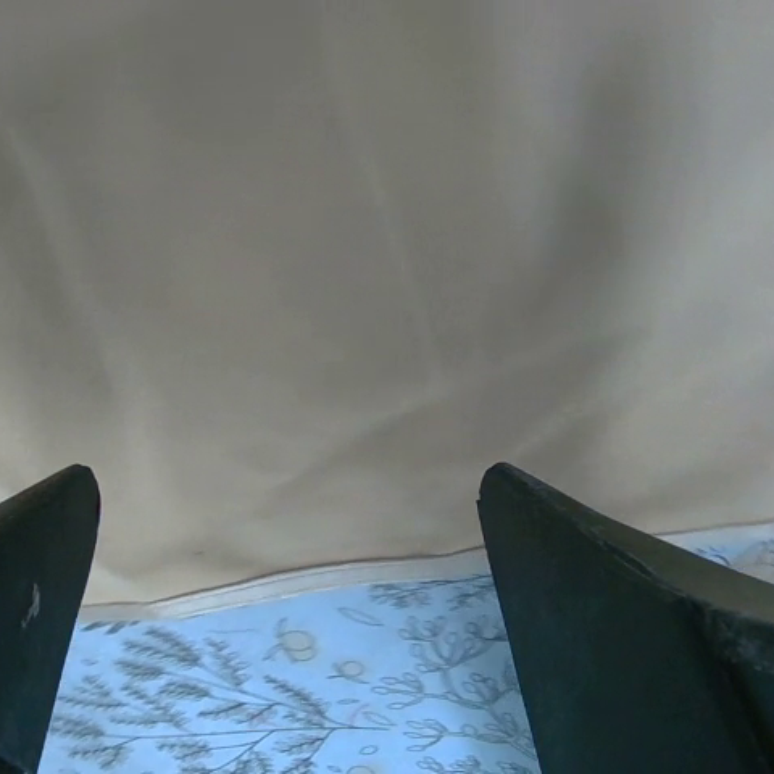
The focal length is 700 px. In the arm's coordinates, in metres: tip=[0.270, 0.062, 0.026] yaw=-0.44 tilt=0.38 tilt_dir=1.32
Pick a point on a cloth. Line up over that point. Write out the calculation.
Cloth: at (282, 257)
Going straight down, the gripper lands at: (297, 418)
Gap right in the picture ~ -0.003 m
Gap up in the picture ~ 0.041 m
Picture right, in the arm's axes = (cos(yaw), sin(yaw)) = (cos(-0.44), sin(-0.44)) = (0.905, -0.426)
Picture up, in the arm's axes = (-sin(yaw), cos(yaw)) = (0.426, 0.905)
Move = gap right * picture right + gap up * picture up = -0.003 * (0.905, -0.426) + 0.041 * (0.426, 0.905) = (0.015, 0.038) m
Target = tip + move = (0.270, 0.062) + (0.015, 0.038) = (0.285, 0.100) m
Length of the move = sqrt(0.015**2 + 0.038**2) = 0.041 m
Lined up before moving (within 0.02 m)? 0.041 >= 0.02, so no
